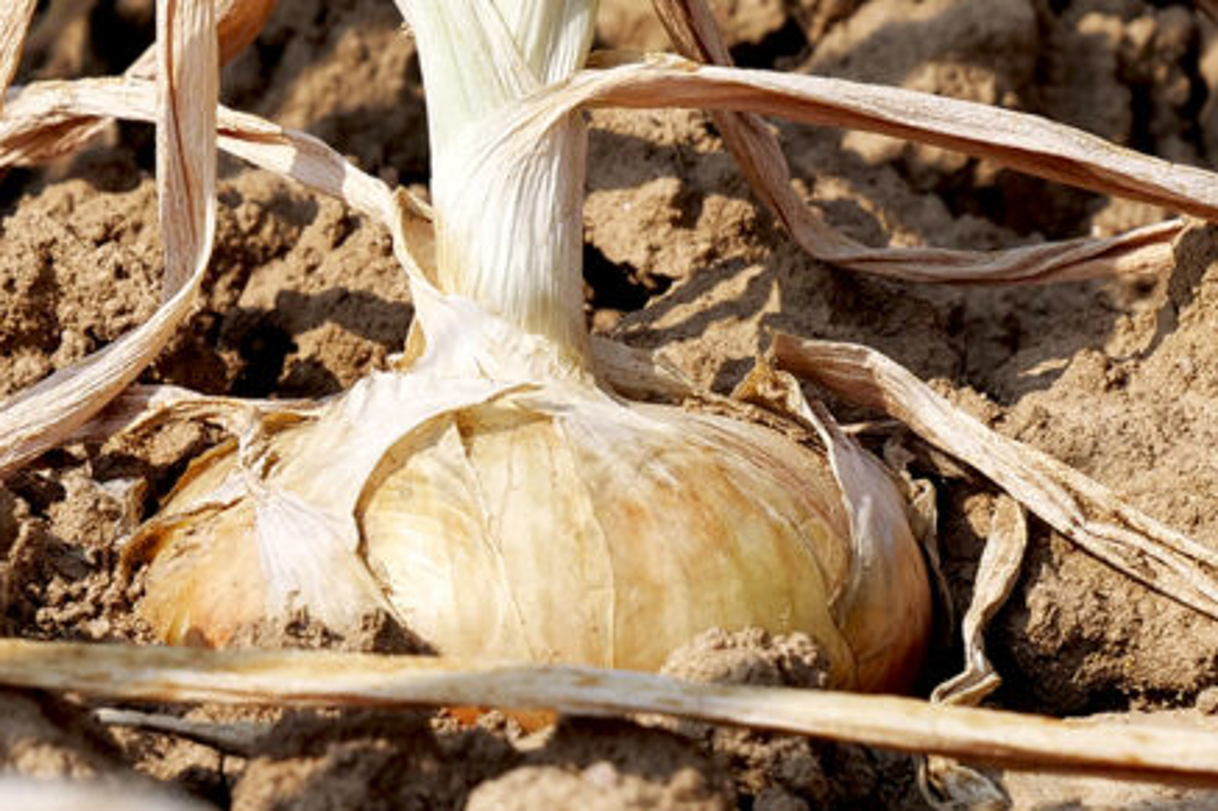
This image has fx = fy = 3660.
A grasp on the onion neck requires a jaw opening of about 0.7 inches.
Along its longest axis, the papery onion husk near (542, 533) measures 3.2 inches.
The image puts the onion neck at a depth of 15.9 inches.
